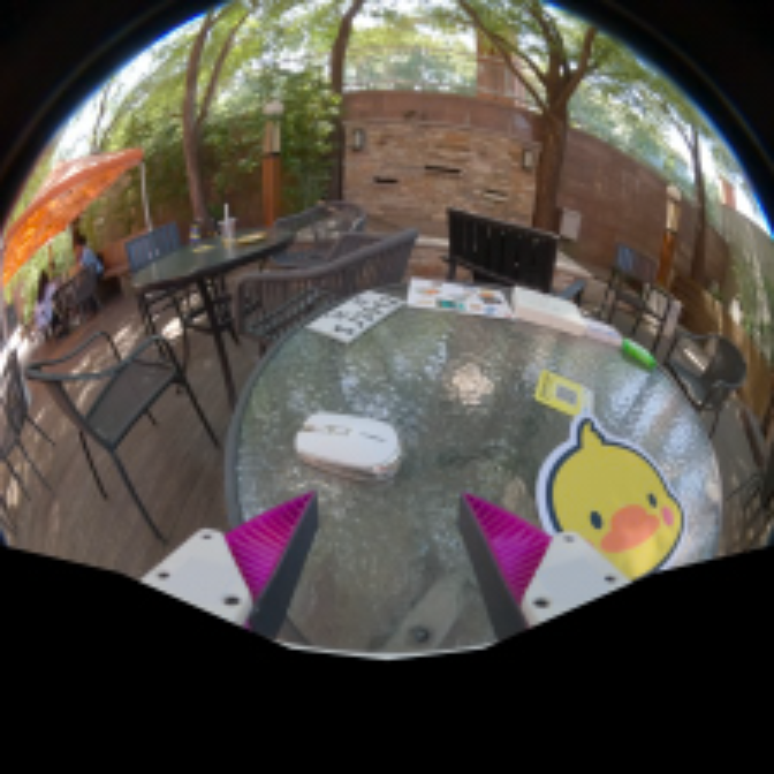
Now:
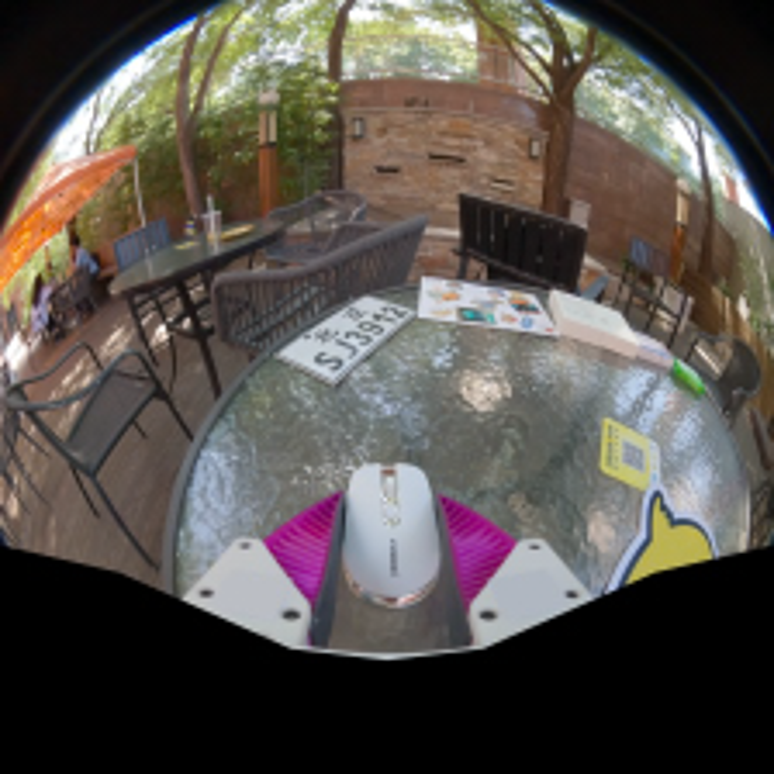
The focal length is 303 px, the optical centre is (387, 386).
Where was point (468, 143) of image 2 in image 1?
[463, 155]
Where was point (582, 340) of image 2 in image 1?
[535, 322]
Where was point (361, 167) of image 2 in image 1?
[360, 178]
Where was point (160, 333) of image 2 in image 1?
[169, 331]
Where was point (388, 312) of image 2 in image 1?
[383, 301]
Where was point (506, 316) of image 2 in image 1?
[473, 305]
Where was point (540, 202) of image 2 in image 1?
[532, 212]
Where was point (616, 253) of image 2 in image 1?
[606, 261]
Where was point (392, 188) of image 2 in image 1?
[389, 198]
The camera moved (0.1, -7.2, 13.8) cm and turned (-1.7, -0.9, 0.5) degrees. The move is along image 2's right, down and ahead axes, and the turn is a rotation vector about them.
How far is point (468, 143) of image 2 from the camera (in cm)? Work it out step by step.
Same point in image 1: (463, 155)
Lens distortion: too large to triangulate
Estimated depth ≈ 270.2 cm
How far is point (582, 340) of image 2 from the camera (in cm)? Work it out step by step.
Same point in image 1: (535, 322)
Lens distortion: too large to triangulate
Estimated depth ≈ 38.2 cm
